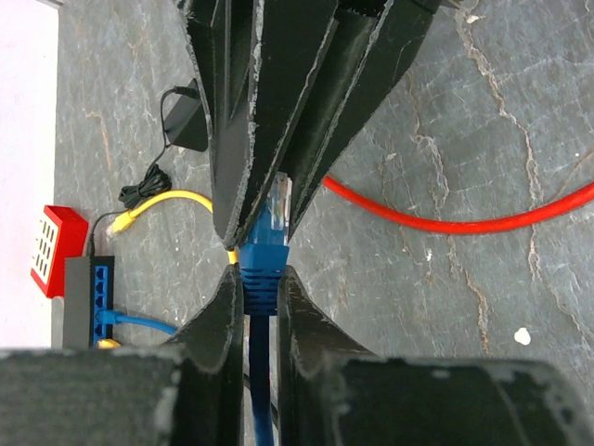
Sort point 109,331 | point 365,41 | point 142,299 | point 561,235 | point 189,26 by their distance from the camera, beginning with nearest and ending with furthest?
point 365,41, point 189,26, point 561,235, point 142,299, point 109,331

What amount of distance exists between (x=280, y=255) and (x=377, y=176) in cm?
12.8

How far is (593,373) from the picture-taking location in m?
0.171

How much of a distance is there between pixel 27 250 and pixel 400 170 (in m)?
0.525

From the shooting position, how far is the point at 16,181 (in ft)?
1.730

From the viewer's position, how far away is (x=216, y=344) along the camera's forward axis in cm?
7.9

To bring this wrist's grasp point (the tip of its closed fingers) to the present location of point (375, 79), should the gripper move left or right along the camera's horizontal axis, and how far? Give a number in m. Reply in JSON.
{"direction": "right", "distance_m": 0.034}

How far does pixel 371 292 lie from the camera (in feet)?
0.769

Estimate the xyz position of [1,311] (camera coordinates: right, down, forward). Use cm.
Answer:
(-38.2, 11.5, 49.0)

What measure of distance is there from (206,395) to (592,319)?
0.187 m

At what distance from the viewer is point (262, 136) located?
0.352ft

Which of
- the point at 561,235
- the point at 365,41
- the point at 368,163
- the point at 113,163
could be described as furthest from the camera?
the point at 113,163

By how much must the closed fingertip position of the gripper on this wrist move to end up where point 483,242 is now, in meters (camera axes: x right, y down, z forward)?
(0.102, -0.010, 0.052)

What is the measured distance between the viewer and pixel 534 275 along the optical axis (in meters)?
0.186

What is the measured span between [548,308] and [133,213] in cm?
34.7

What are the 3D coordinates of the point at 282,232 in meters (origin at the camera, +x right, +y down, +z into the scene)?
(-0.005, 0.003, 0.125)

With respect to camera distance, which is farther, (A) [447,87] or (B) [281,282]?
(A) [447,87]

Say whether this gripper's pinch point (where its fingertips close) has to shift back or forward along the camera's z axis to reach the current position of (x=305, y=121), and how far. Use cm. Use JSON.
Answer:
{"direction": "back", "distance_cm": 3.0}

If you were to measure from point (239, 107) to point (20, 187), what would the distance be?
55.3cm

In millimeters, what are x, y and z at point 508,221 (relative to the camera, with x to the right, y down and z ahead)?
(96, -1, 190)

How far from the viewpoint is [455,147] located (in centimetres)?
21.2

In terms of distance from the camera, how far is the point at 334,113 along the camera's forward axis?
11.7 centimetres

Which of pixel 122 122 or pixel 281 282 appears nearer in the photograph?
pixel 281 282

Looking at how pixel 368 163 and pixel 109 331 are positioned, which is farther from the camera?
pixel 109 331

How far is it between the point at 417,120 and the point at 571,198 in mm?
84

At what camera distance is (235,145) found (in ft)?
0.390

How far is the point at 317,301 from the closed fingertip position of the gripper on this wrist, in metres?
0.115
